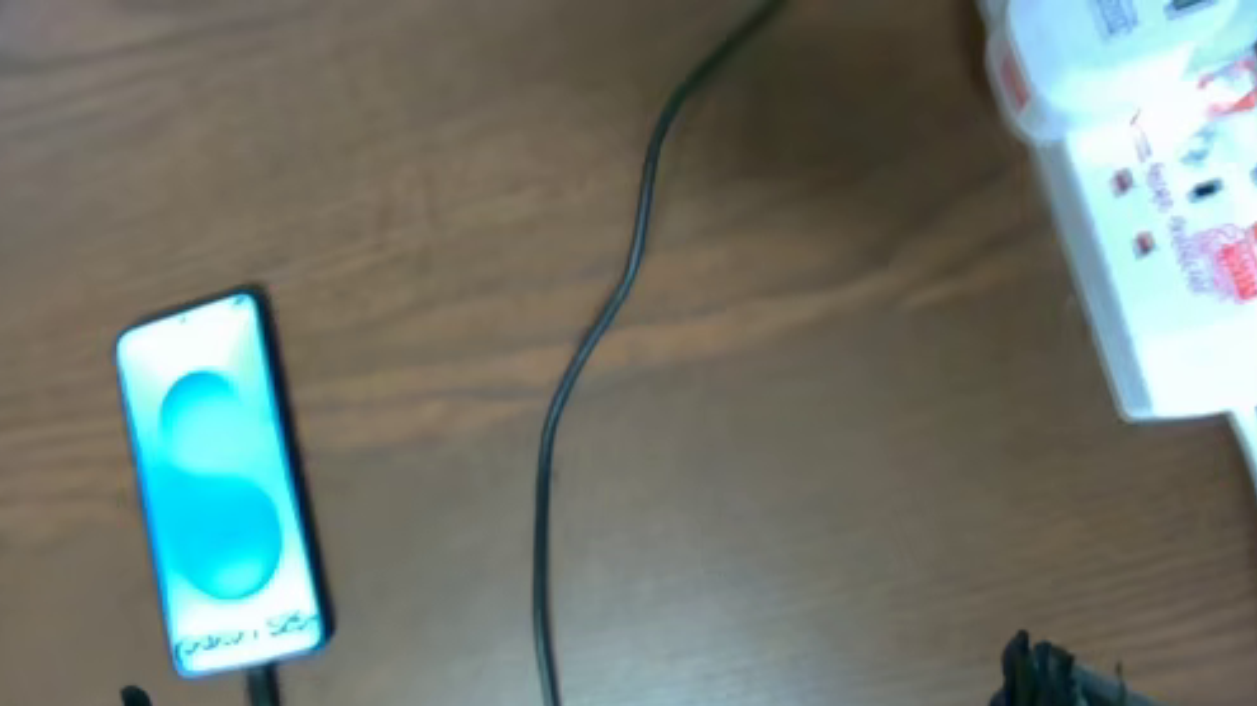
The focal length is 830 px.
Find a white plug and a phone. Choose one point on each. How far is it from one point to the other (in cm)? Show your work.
White plug: at (1131, 90), depth ≈ 24.9 cm
Phone: at (199, 366), depth ≈ 36.0 cm
Gap across the image ≈ 34.0 cm
Depth gap = 36.0 - 24.9 = 11.1 cm
Total distance = √(gap across the image² + depth gap²) = √(34.0² + 11.1²) = 35.8 cm
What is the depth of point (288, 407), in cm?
35.9
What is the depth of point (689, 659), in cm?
32.1
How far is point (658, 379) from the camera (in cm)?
32.8
